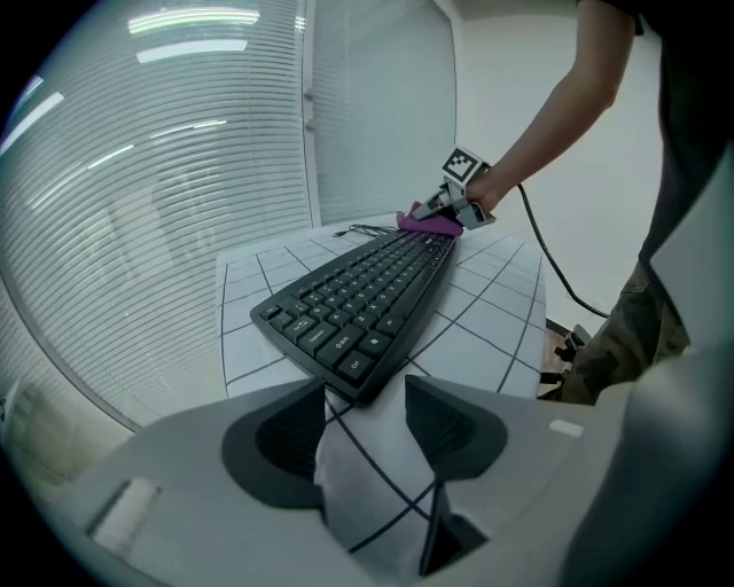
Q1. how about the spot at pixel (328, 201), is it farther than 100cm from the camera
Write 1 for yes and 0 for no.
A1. 0

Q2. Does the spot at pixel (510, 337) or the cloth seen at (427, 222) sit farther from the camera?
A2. The cloth seen at (427, 222).

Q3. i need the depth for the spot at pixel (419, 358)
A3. Approx. 13.4cm.

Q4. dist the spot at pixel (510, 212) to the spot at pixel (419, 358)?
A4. Approx. 103.3cm.

